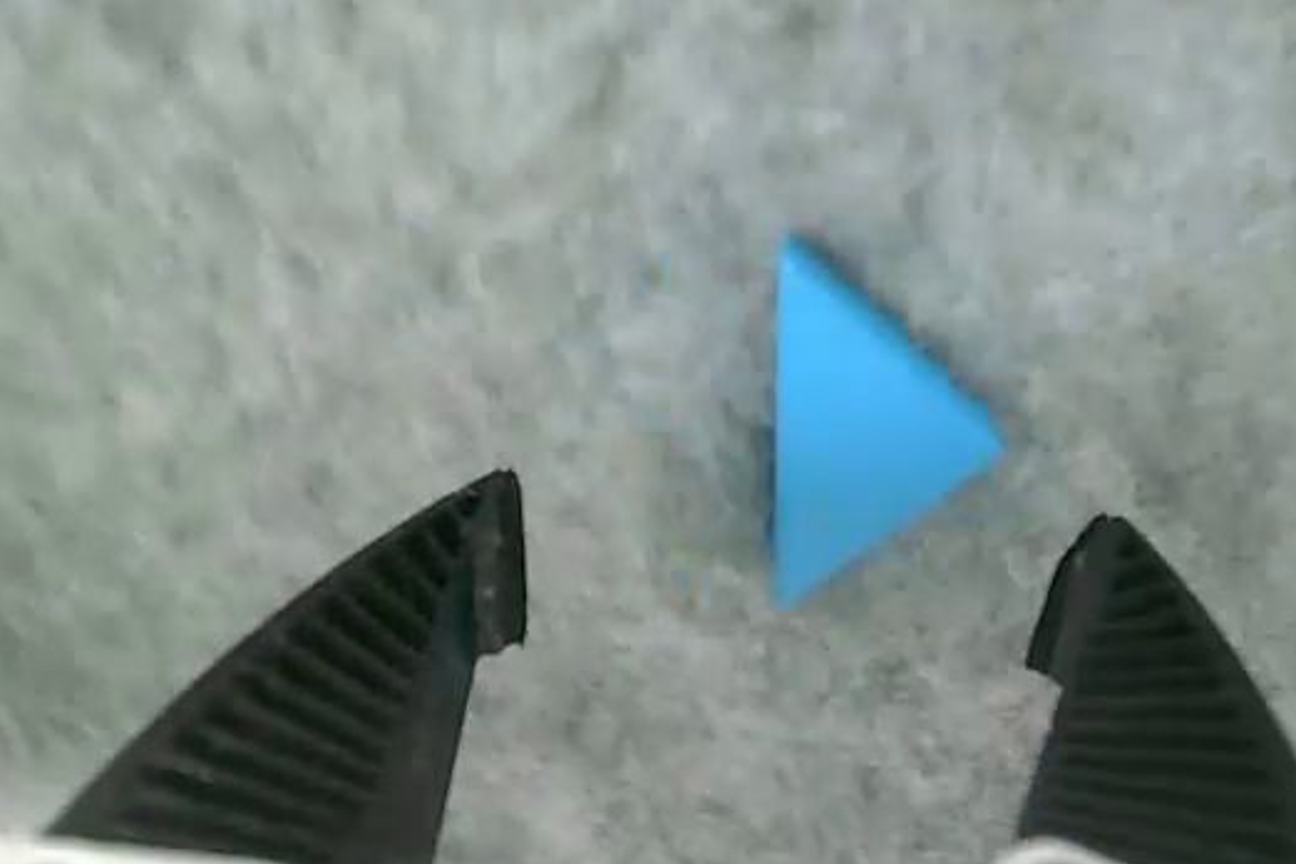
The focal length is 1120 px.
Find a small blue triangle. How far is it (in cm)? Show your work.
Pixel: (855, 418)
Endpoints: (777, 420), (995, 423)
Size in the image = √((995 − 777)² + (423 − 420)²) = 218 px
Physical size ≈ 2.4 cm
Distance from the camera = focal length × physical size / size in the image = 1120 × 2.4 / 218 = 12.3 cm
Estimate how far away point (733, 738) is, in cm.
16.4
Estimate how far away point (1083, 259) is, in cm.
12.1
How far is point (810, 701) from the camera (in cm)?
15.8
